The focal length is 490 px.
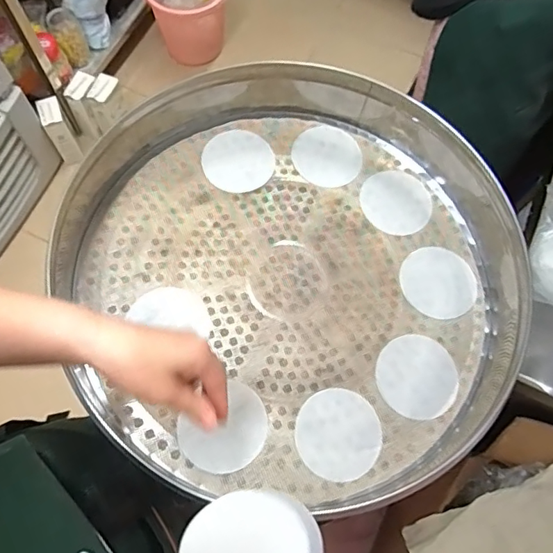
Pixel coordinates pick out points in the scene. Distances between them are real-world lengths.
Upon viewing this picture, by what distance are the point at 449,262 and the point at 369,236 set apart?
4.06 inches

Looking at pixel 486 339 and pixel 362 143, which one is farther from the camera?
pixel 362 143

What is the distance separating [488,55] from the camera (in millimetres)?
636

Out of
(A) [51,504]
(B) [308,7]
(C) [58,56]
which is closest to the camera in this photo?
(A) [51,504]

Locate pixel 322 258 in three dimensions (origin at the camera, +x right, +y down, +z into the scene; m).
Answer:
(0.058, -0.022, 0.619)

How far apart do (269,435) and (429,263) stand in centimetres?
28.7

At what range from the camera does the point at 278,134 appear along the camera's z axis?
26.58 inches

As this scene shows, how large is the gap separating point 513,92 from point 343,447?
51.5 centimetres

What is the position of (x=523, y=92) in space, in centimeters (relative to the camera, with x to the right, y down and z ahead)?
(33.3, -24.8, 66.1)

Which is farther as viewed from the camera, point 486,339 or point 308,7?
point 308,7

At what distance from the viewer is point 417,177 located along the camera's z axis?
26.45 inches

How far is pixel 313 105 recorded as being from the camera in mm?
686

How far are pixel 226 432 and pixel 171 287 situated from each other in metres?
0.179

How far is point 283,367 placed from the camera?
0.563 m

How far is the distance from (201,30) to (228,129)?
44.61 inches

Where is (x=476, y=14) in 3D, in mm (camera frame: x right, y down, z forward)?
(260, -341, 637)

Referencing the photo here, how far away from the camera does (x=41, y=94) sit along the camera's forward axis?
149.7 centimetres

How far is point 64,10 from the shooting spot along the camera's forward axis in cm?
144.9

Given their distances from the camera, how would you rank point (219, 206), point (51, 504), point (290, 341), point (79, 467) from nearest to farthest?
point (51, 504)
point (79, 467)
point (290, 341)
point (219, 206)

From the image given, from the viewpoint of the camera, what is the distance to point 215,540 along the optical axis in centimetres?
37.0

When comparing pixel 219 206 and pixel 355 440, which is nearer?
pixel 355 440

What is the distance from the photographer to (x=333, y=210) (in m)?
0.640

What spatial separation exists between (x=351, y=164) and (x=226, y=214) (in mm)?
185
